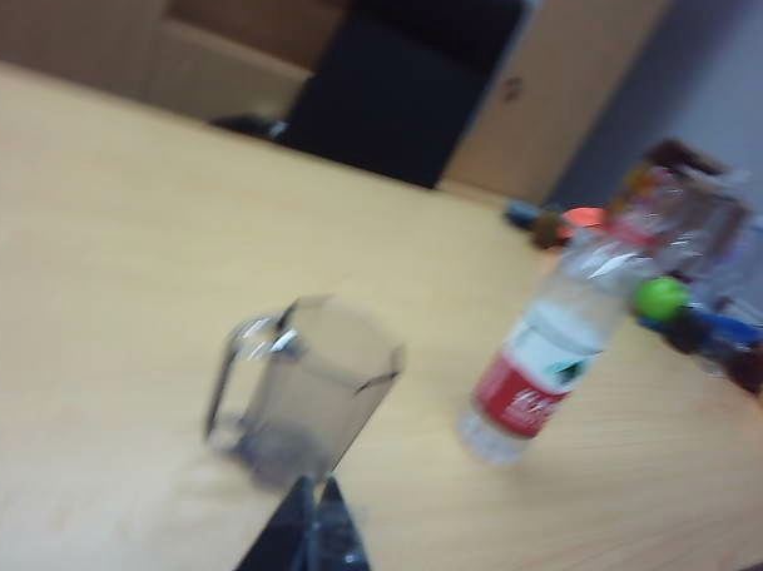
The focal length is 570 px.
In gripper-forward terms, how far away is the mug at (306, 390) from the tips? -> The mug at (306, 390): 18.7 centimeters.
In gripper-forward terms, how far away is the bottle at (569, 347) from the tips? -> The bottle at (569, 347): 28.3 centimeters.
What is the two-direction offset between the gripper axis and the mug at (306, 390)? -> In the tool frame, pointing the fingers straight at the mug at (306, 390) calls for a shift of 3.1 centimeters to the left and 13.8 centimeters down.
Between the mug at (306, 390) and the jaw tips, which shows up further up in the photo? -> In the photo, the mug at (306, 390) appears further up.
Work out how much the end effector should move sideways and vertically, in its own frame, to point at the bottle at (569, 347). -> Move the gripper 15.4 centimeters to the right and 17.7 centimeters down.
